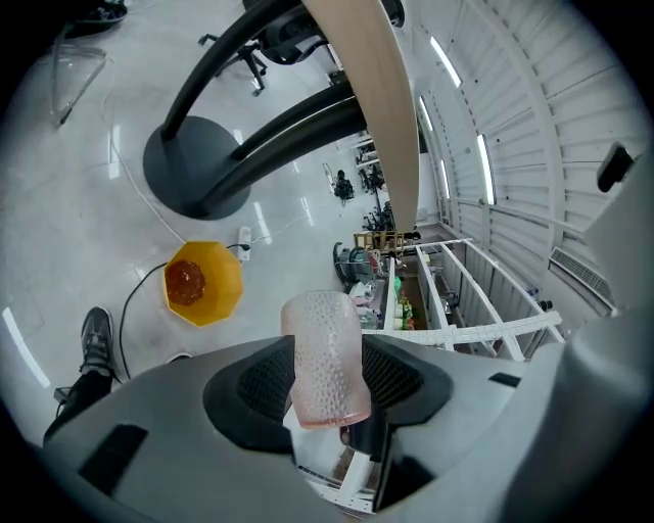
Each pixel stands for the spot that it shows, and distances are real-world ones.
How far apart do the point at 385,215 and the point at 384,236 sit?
1.01m

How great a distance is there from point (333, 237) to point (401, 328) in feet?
3.97

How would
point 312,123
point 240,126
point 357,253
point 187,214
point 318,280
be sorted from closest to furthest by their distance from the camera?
point 312,123 < point 187,214 < point 240,126 < point 318,280 < point 357,253

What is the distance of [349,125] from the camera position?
254mm

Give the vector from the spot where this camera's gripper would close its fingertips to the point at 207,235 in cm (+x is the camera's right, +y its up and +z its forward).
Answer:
(-53.4, 15.9, 45.8)

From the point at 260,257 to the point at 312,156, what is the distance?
1363 millimetres

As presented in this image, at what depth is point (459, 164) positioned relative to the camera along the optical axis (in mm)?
3225

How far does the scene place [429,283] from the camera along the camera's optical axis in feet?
4.75

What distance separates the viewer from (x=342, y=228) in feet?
6.99

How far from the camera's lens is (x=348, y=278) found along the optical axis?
69.46 inches

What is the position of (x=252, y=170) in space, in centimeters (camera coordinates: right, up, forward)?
(-21.1, 24.9, 36.8)

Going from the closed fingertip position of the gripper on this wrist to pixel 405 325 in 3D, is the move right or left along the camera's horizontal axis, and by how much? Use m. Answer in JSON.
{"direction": "right", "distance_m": 0.722}

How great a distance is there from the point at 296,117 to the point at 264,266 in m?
0.77

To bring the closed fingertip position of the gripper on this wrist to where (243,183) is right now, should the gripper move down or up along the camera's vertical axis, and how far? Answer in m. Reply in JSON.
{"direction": "up", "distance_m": 0.288}

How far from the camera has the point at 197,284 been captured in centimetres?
48.8

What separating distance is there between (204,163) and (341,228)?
5.639 ft

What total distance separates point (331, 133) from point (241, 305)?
776mm

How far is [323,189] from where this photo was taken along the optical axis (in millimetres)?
1683

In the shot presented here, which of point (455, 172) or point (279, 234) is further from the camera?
point (455, 172)

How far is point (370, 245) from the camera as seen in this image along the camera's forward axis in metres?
2.92

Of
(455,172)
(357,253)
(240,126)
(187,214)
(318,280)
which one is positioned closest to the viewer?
(187,214)

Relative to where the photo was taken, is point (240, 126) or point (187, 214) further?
point (240, 126)

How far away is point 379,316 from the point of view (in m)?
1.46

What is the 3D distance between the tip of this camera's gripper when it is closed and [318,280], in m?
1.28

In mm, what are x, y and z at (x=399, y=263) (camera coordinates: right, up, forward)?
(1063, -50, 2240)

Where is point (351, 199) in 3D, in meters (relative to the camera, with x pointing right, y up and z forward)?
(0.397, 1.096, 2.696)

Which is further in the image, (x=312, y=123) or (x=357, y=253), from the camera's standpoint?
(x=357, y=253)
